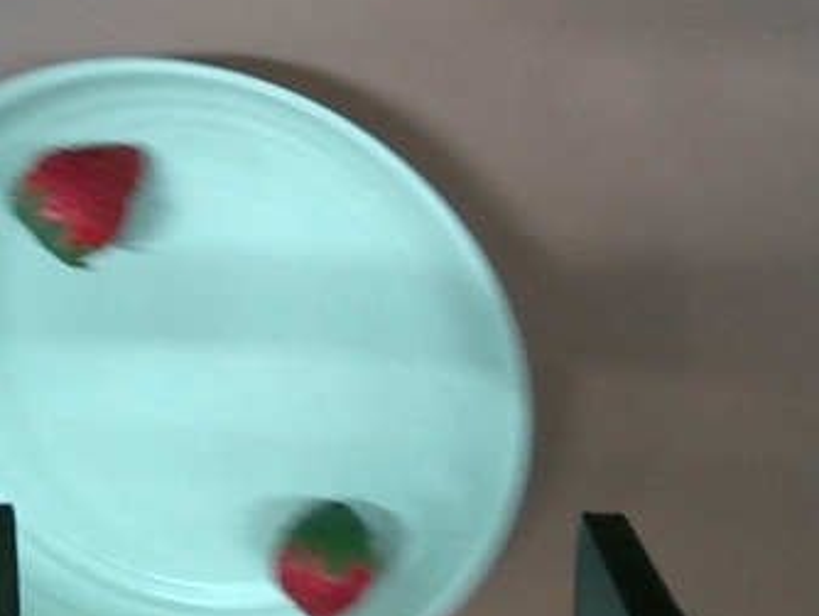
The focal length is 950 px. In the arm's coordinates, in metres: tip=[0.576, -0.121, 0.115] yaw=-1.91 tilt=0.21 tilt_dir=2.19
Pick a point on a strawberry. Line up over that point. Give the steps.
Strawberry: pixel (74, 190)
Going straight down, the gripper lands at: (371, 321)
Gap right in the image ≈ -0.075 m
Gap up in the image ≈ 0.044 m
Image right, in the arm's axes = (cos(yaw), sin(yaw)) = (cos(-1.91), sin(-1.91)) = (-0.333, -0.943)
Image up, in the arm's axes = (-sin(yaw), cos(yaw)) = (0.943, -0.333)
Move = gap right × image right + gap up × image up = -0.075 × (-0.333, -0.943) + 0.044 × (0.943, -0.333) = (0.066, 0.056) m
New position = tip + move = (0.576, -0.121) + (0.066, 0.056) = (0.642, -0.065) m
Length of the move = √(0.066² + 0.056²) = 0.087 m
Lined up before moving (within 0.02 m)? 0.087 ≥ 0.02, so no
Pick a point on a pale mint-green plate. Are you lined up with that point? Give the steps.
Pale mint-green plate: pixel (293, 337)
Going straight down, the gripper lands at: (371, 321)
Gap right in the image ≈ -0.023 m
Gap up in the image ≈ -0.006 m
Image right, in the arm's axes = (cos(yaw), sin(yaw)) = (cos(-1.91), sin(-1.91)) = (-0.333, -0.943)
Image up, in the arm's axes = (-sin(yaw), cos(yaw)) = (0.943, -0.333)
Move = gap right × image right + gap up × image up = -0.023 × (-0.333, -0.943) + (-0.006) × (0.943, -0.333) = (0.002, 0.024) m
New position = tip + move = (0.576, -0.121) + (0.002, 0.024) = (0.578, -0.097) m
Length of the move = √(0.002² + 0.024²) = 0.024 m
Lined up (within 0.02 m)? 0.024 ≥ 0.02, so no
